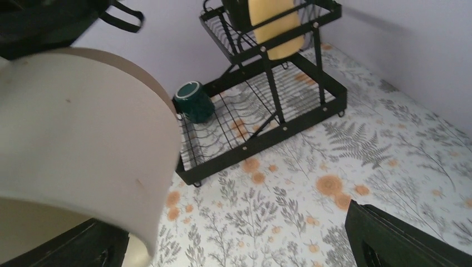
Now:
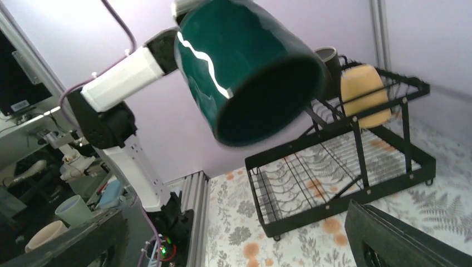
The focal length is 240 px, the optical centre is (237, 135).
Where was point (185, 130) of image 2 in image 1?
hidden
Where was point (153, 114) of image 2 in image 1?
hidden
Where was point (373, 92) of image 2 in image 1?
[284, 15]
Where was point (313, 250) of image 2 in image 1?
[232, 191]
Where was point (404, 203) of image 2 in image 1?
[318, 135]
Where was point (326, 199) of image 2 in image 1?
[246, 139]
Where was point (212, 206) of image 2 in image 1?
hidden
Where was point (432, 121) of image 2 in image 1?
[351, 51]
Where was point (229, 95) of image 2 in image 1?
out of view
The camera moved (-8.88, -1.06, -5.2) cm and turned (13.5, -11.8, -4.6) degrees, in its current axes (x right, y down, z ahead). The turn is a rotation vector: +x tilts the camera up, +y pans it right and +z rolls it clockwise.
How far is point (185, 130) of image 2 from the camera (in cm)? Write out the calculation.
Match in image 1: hidden, so can't triangulate
Depth by eye: about 87.0 cm
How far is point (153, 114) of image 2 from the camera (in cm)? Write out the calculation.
Match in image 1: hidden, so can't triangulate
Depth by eye: about 83.5 cm
